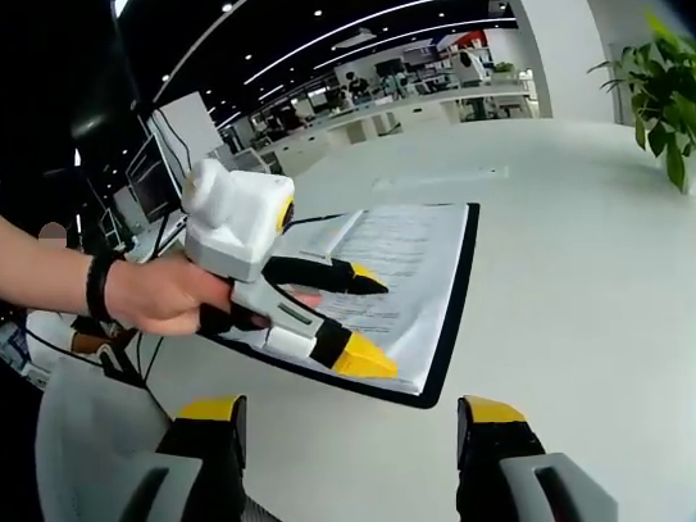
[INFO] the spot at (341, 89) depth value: 4.990 metres.
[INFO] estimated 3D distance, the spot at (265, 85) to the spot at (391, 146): 5.374 metres.
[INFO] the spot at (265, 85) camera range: 4.651 metres.
